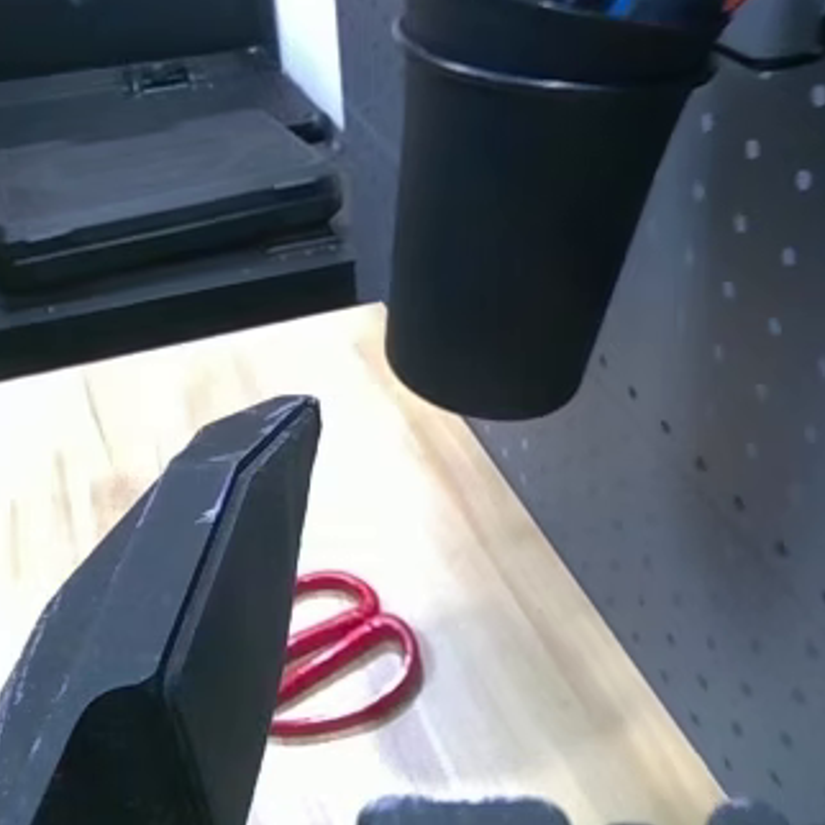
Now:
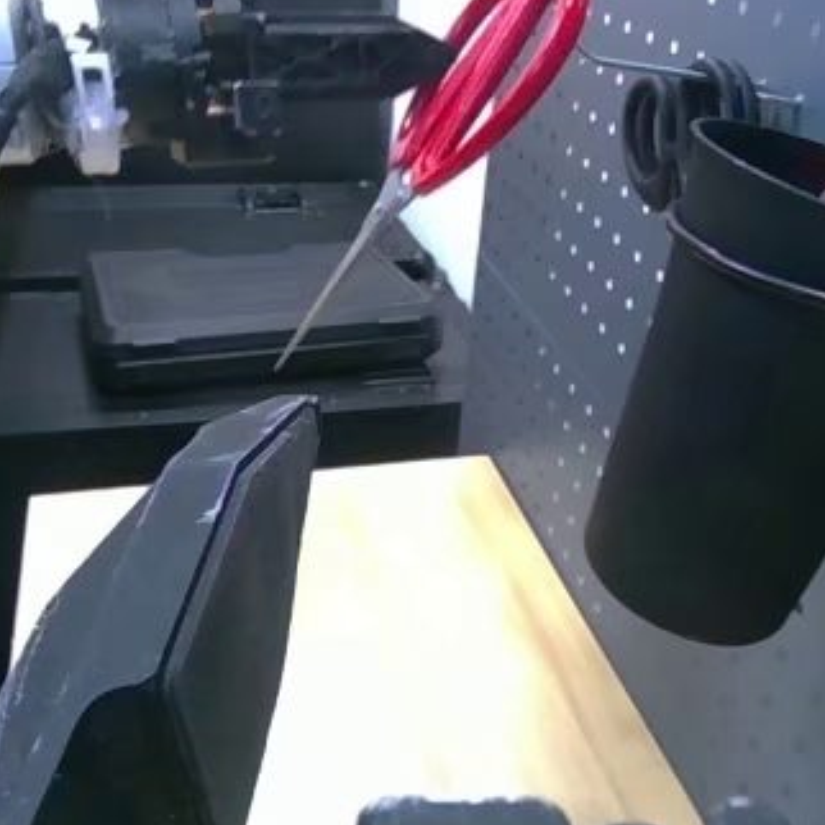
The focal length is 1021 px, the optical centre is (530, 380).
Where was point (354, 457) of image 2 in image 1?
[259, 319]
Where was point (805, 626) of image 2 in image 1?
[639, 411]
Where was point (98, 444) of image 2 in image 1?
[5, 343]
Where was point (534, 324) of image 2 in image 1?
[396, 165]
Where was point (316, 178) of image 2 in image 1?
[201, 49]
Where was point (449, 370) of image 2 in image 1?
[352, 228]
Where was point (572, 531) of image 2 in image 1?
hidden
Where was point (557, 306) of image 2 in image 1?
hidden
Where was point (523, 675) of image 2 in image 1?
[420, 497]
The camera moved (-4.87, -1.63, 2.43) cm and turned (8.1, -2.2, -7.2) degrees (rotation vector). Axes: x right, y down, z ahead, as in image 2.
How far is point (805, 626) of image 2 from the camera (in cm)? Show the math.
In image 1: (639, 411)
Lens distortion: small
Corrected for the turn = (639, 411) rotated by (-8.1, 2.2, 7.2) degrees = (667, 574)
Parallax in x = 667 - 805 = -138 px
Pixels from centre = 667 - 530 = 137 px
Depth = (focal length * move right - pixels from centre * move ahead) / parallax = (1021 * (-4.87) - 137 * 2.43) / (-138) = (-4972.27 - 332.91) / (-138) = -5305.18 / (-138) = 38.4 cm
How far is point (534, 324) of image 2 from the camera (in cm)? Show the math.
In image 1: (396, 165)
Lens distortion: small
Corrected for the turn = (396, 165) rotated by (-8.1, 2.2, 7.2) degrees = (456, 300)
Parallax in x = 456 - 534 = -78 px
Pixels from centre = 456 - 530 = -74 px
Depth = (focal length * move right - pixels from centre * move ahead) / parallax = (1021 * (-4.87) - (-74) * 2.43) / (-78) = (-4972.27 - (-179.82)) / (-78) = -4792.45 / (-78) = 61.4 cm
